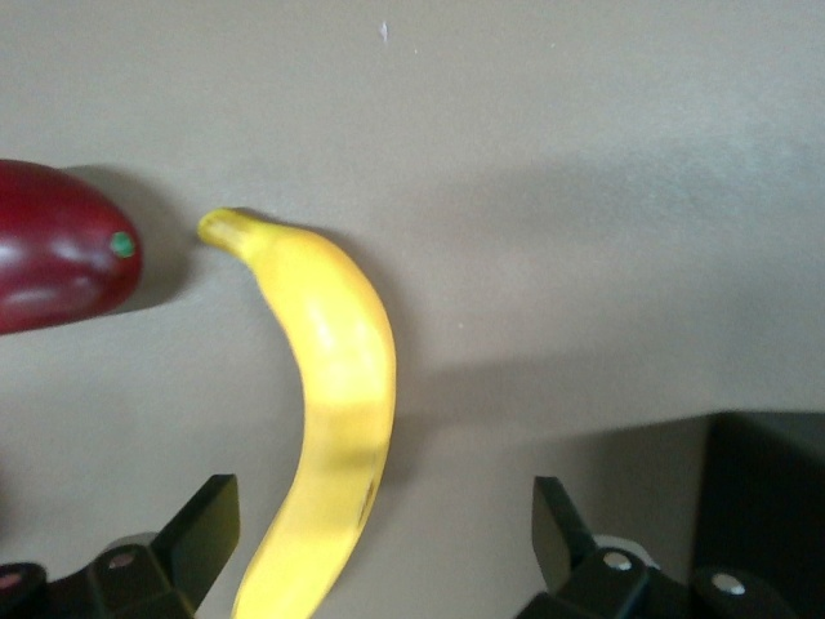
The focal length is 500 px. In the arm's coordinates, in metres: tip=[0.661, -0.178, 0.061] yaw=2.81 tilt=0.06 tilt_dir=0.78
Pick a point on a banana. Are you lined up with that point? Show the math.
Banana: at (328, 308)
Going straight down, the gripper lands at: (397, 431)
Gap right in the image ≈ -0.022 m
Gap up in the image ≈ 0.061 m
Image right, in the arm's axes = (cos(yaw), sin(yaw)) = (cos(2.81), sin(2.81)) = (-0.946, 0.326)
Image up, in the arm's axes = (-sin(yaw), cos(yaw)) = (-0.326, -0.946)
Move = gap right * image right + gap up * image up = -0.022 * (-0.946, 0.326) + 0.061 * (-0.326, -0.946) = (0.001, -0.065) m
Goal = tip + move = (0.661, -0.178) + (0.001, -0.065) = (0.662, -0.243) m
Length of the move = sqrt(0.001^2 + (-0.065)^2) = 0.065 m
Lined up (within 0.02 m)? 0.065 >= 0.02, so no
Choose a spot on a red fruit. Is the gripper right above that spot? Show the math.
Red fruit: at (70, 248)
Going straight down, the gripper lands at: (397, 431)
Gap right in the image ≈ -0.108 m
Gap up in the image ≈ 0.086 m
Image right, in the arm's axes = (cos(yaw), sin(yaw)) = (cos(2.81), sin(2.81)) = (-0.946, 0.326)
Image up, in the arm's axes = (-sin(yaw), cos(yaw)) = (-0.326, -0.946)
Move = gap right * image right + gap up * image up = -0.108 * (-0.946, 0.326) + 0.086 * (-0.326, -0.946) = (0.074, -0.117) m
Goal = tip + move = (0.661, -0.178) + (0.074, -0.117) = (0.735, -0.295) m
Length of the move = sqrt(0.074^2 + (-0.117)^2) = 0.138 m
Lined up (within 0.02 m)? 0.138 >= 0.02, so no
